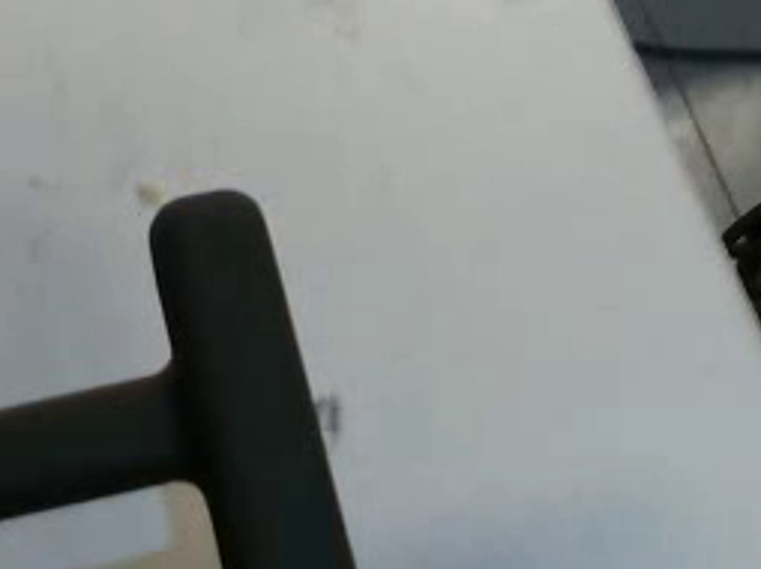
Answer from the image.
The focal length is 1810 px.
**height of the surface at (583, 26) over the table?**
0.0 centimetres

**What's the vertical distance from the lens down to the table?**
26.6 centimetres

